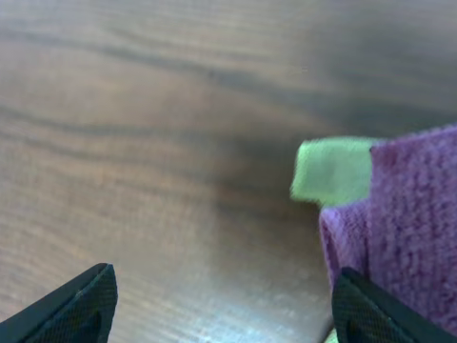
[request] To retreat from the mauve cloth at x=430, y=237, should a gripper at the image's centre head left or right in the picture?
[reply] Left
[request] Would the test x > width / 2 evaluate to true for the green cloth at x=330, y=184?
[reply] Yes
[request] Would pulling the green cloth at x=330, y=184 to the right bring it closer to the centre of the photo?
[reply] No
